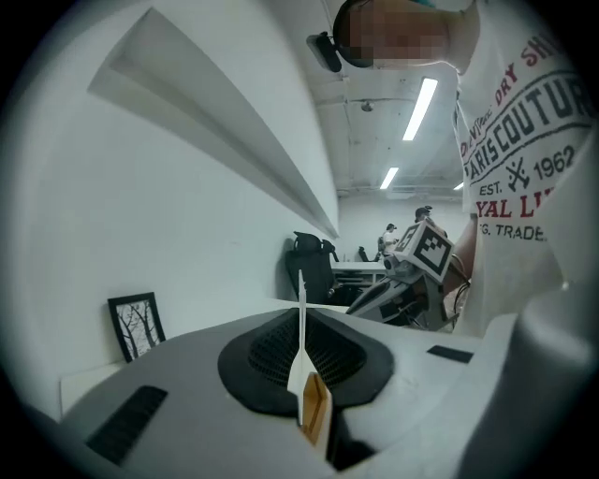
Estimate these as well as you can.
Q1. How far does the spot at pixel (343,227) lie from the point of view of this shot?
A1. 5.09 meters.

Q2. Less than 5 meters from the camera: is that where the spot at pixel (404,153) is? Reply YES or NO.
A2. YES.

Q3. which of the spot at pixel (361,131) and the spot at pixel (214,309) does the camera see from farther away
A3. The spot at pixel (361,131).

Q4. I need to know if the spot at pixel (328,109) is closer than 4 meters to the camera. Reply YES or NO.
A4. YES.

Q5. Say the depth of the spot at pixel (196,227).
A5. 0.37 meters.

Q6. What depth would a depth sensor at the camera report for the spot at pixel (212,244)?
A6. 0.43 meters.

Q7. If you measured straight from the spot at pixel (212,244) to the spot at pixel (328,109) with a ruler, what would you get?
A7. 2.64 meters.

